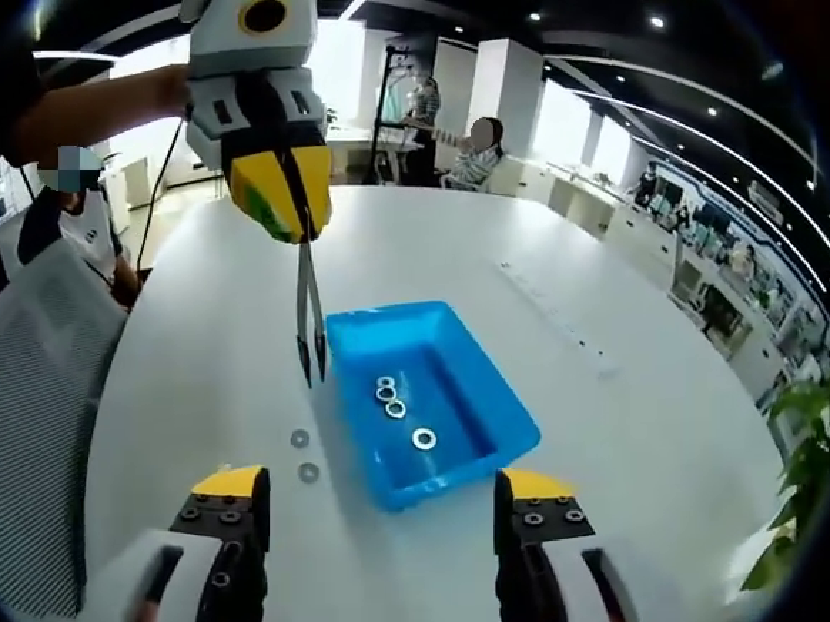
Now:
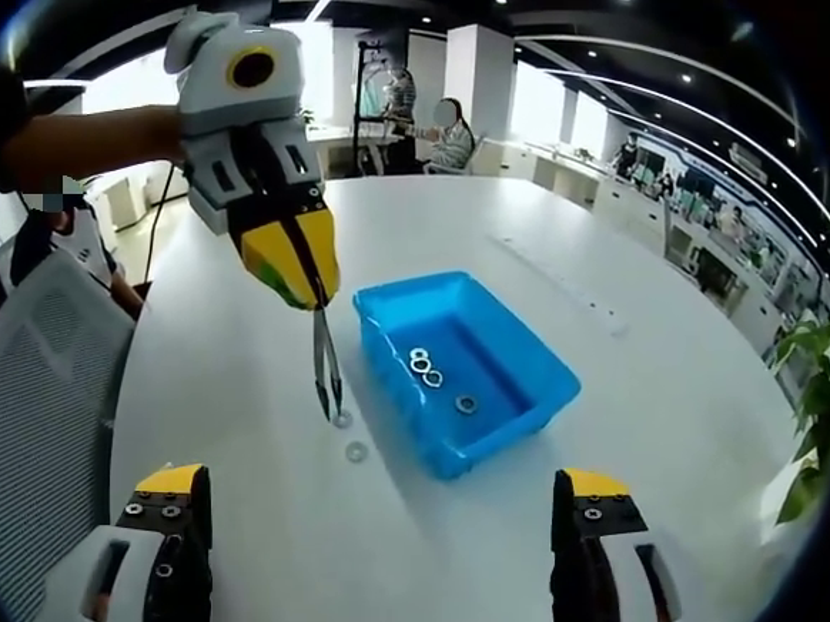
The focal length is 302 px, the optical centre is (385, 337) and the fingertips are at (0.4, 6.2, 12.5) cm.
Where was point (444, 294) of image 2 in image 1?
[421, 323]
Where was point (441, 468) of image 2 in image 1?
[388, 502]
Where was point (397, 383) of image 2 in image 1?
[357, 410]
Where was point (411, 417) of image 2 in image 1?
[365, 446]
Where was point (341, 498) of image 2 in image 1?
[289, 515]
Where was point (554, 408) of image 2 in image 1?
[512, 455]
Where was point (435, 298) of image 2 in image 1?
[411, 327]
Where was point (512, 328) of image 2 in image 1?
[482, 367]
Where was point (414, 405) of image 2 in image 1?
[370, 435]
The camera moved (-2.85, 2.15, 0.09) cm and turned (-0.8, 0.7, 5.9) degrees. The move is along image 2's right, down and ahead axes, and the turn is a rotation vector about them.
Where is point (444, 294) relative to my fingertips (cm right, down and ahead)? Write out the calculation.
Same point in image 1: (421, 323)
Lens distortion: small
Corrected for the turn = (421, 323) rotated by (0.8, -0.7, -5.9) degrees = (415, 315)
Shift in x = 415 - 444 = -29 px
Pixels from centre = 415 - 385 = 30 px
Depth = (focal length × move right - pixels from centre × move ahead) / shift = (302 × (-2.85) - 30 × 0.09) / (-29) = (-860.7 - 2.7) / (-29) = -863.4 / (-29) = 29.8 cm
Right of the camera = (x - centre x) × depth / focal length = (444 - 385) × 29.8 / 302 = 5.8 cm
Down from the camera = (y - centre y) × depth / focal length = (294 - 337) × 29.8 / 302 = -4.2 cm
Offset = (right, down, depth) - fingertips = (5.8, -4.2, 29.8) - (0.4, 6.2, 12.5) = (5.4, -10.4, 17.3) cm
Between the fingers? no
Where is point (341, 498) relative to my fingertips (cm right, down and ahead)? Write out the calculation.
Same point in image 1: (289, 515)
Lens distortion: too large to triangulate
Estimated depth ≈ 17.8 cm
Right of the camera ≈ -2.9 cm
Down from the camera ≈ 10.6 cm
Offset = (right, down, depth) - fingertips = (-2.9, 10.6, 17.8) - (0.4, 6.2, 12.5) = (-3.3, 4.4, 5.3) cm
Between the fingers? no
